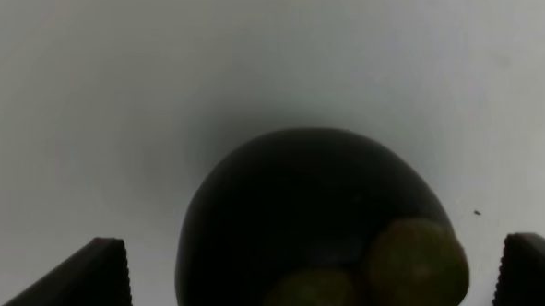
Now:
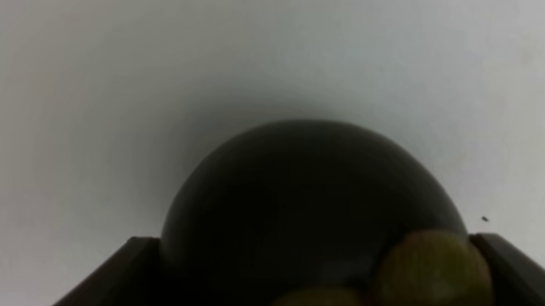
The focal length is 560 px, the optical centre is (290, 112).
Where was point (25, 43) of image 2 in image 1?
[59, 79]
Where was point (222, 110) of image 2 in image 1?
[232, 127]
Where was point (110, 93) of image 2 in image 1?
[134, 118]
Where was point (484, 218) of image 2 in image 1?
[476, 212]
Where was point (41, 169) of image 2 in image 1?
[77, 187]
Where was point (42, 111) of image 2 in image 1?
[76, 137]
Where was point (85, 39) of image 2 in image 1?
[110, 72]
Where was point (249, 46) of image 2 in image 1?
[253, 69]
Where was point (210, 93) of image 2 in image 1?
[221, 113]
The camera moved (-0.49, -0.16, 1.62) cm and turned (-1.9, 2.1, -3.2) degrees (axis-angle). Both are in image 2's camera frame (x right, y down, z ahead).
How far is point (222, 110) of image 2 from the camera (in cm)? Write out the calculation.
Same point in image 1: (232, 127)
Lens distortion: small
With the camera's turn undone = (232, 127) rotated by (1.9, -2.1, 3.2) degrees = (211, 105)
Disparity in x = 211 - 222 = -11 px
Pixels from centre = 211 - 290 = -79 px
Depth = (focal length * move right - pixels from centre * move ahead) / disparity = (560 * (-0.49) - (-79) * 1.62) / (-11) = (-274.4 - (-127.98)) / (-11) = -146.42 / (-11) = 13.3 cm
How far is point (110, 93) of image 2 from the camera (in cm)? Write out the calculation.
Same point in image 1: (134, 118)
Lens distortion: small
With the camera's turn undone = (134, 118) rotated by (1.9, -2.1, 3.2) degrees = (112, 90)
Disparity in y = 90 - 93 = -3 px, too small to triangulate
Depth by eye ~ 12.8 cm
